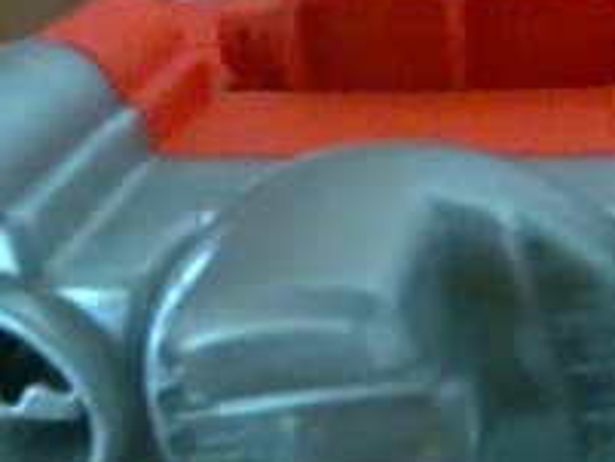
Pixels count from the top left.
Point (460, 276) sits 0.06 meters from the camera.
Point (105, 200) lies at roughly 0.08 meters from the camera.
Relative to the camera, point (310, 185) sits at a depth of 0.07 meters.
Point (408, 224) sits 0.06 meters from the camera.
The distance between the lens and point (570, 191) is 0.06 meters.
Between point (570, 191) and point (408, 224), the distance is 0.01 meters.
